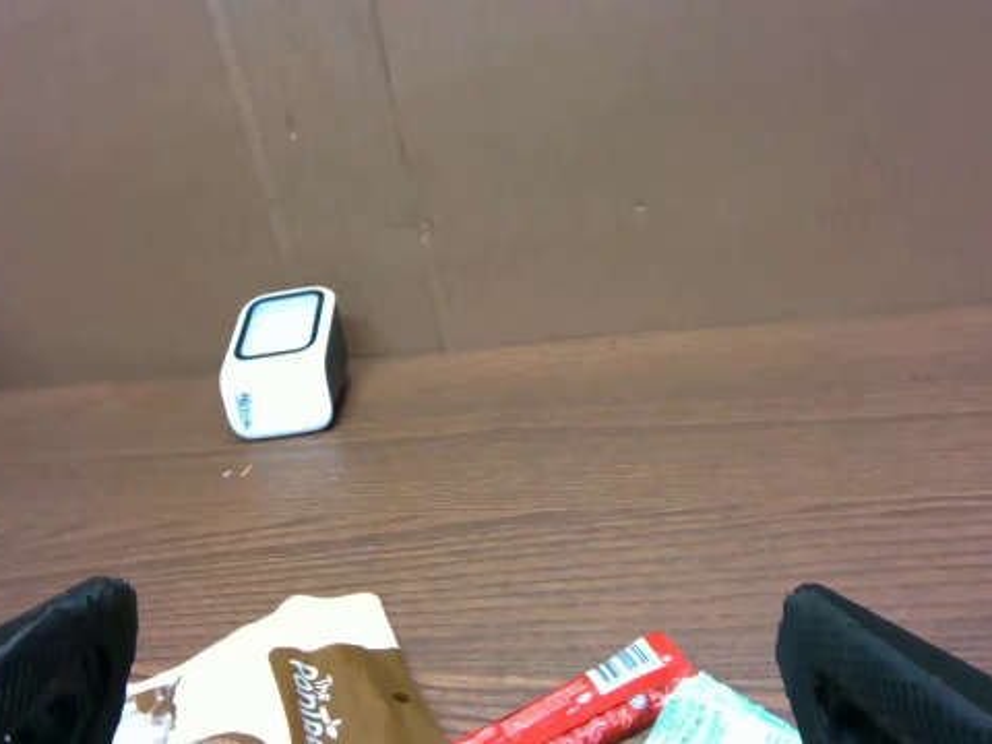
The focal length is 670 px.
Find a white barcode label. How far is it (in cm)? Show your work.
Pixel: (635, 662)
Edges: (595, 685), (652, 651)
Size in the image = √((652 - 595)² + (685 - 651)²) = 66 px
True size ≈ 2.9 cm
Depth = focal length × true size / size in the image = 670 × 2.9 / 66 = 29.4 cm
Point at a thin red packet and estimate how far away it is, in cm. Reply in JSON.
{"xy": [602, 705], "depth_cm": 27.3}
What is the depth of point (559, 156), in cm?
56.5
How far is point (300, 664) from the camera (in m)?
0.293
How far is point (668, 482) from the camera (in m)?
0.415
